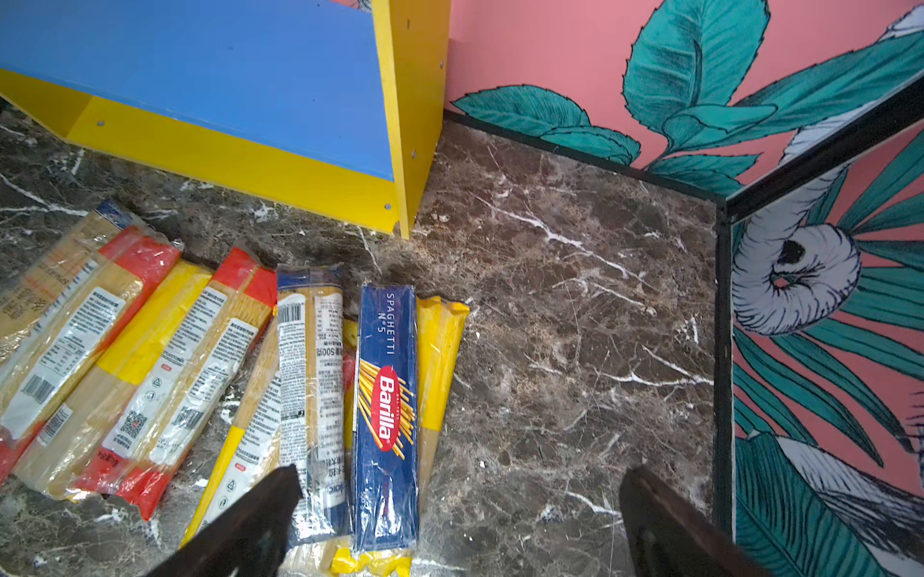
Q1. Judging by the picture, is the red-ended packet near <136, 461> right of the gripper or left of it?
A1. left

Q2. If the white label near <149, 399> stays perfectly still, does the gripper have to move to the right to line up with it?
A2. no

